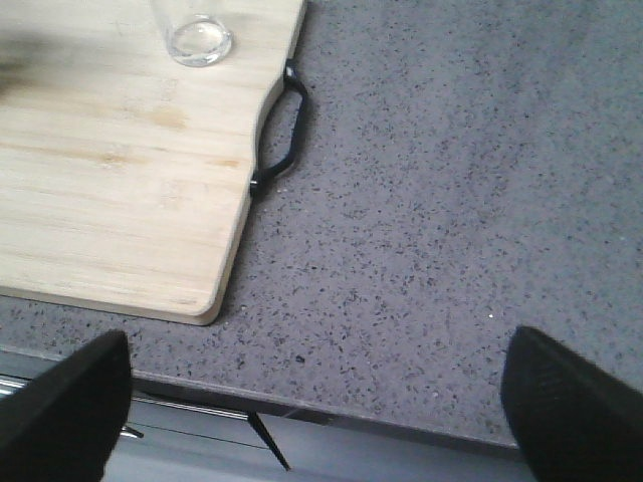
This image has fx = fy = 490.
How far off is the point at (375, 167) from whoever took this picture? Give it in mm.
311

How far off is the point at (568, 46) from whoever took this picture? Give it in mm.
371

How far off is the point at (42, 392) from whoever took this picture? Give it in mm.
85

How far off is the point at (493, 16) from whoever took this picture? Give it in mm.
389

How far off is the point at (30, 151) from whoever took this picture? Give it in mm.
298

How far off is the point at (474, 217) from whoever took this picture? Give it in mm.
292

